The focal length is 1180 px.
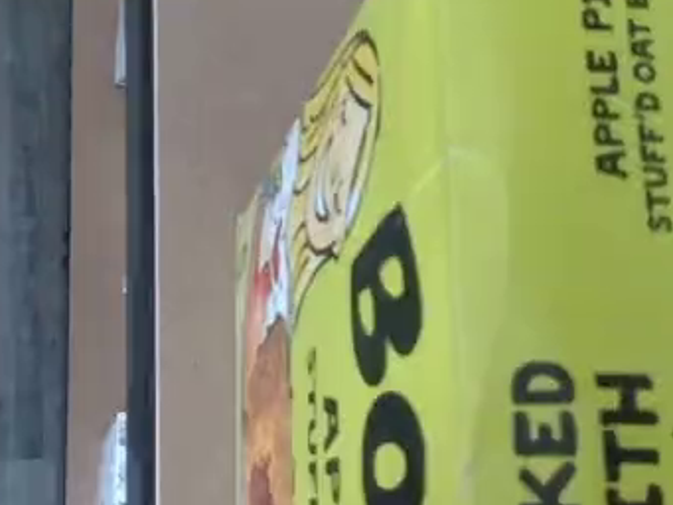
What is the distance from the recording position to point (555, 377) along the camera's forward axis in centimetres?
10.6

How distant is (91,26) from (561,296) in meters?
0.942

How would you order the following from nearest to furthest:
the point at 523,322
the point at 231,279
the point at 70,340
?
the point at 523,322 → the point at 231,279 → the point at 70,340

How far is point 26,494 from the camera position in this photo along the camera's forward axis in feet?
3.133

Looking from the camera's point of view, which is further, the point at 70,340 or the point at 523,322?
the point at 70,340

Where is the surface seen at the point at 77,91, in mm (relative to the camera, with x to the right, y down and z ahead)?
(-216, -134, 985)

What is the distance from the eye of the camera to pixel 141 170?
31.8 cm

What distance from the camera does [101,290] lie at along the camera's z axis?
94.3 centimetres

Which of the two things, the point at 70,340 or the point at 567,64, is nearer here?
the point at 567,64

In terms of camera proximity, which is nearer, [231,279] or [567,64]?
[567,64]

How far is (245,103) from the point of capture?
301mm

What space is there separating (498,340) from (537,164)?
0.017m

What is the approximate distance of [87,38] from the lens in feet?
3.277

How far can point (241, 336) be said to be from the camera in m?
0.267

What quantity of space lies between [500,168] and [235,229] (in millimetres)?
184

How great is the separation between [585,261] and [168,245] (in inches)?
7.41

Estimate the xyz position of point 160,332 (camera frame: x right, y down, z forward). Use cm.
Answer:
(-4.2, 1.9, 28.0)

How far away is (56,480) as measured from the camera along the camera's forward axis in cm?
96.4

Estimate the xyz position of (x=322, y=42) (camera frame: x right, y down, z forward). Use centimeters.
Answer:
(-0.4, -5.5, 31.1)

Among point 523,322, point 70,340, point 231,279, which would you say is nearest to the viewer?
point 523,322

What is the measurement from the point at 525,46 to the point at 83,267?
86.1cm

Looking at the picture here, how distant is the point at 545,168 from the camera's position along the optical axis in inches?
4.39
